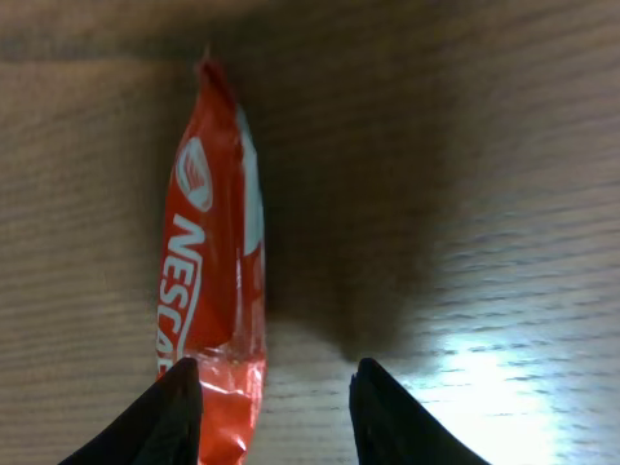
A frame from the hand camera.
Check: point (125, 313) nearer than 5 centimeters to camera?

No

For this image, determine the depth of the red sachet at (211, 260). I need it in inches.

It's about 3.4 inches away.

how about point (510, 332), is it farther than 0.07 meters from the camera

Yes

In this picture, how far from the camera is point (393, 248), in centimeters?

9.6 centimeters or so.

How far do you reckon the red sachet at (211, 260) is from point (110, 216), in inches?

Somewhere around 1.4 inches.

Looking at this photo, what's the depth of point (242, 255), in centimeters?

Point (242, 255) sits about 8.6 centimeters away.

